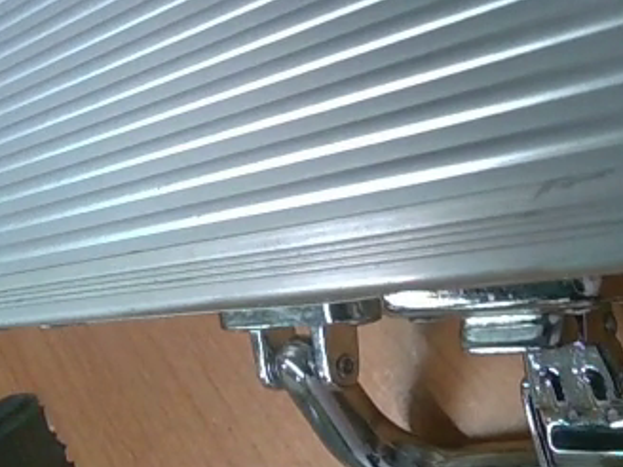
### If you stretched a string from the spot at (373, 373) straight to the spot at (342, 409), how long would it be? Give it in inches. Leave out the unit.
0.8

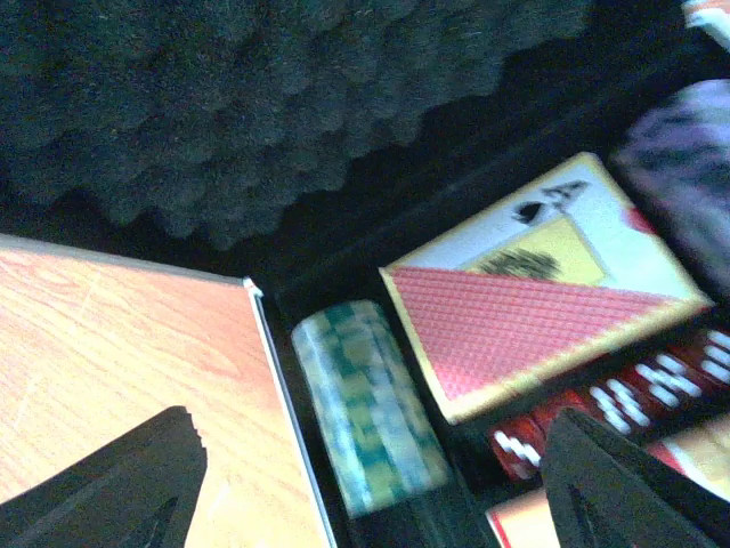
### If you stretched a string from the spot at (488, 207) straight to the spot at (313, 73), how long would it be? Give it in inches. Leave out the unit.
3.5

